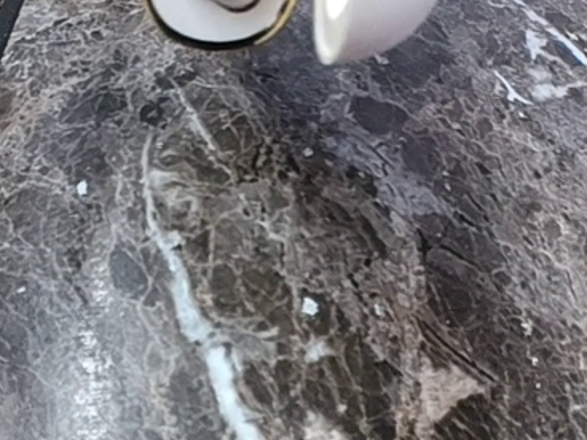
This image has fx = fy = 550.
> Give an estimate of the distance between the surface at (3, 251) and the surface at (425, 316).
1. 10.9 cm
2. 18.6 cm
1
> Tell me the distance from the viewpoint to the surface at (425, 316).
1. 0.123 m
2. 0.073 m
1
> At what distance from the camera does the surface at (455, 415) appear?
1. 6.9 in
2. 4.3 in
2
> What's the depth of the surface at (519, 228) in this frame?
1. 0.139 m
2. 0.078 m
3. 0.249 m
1
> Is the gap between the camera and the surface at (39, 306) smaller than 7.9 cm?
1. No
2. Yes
1
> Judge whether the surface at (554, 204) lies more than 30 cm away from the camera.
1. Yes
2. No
2
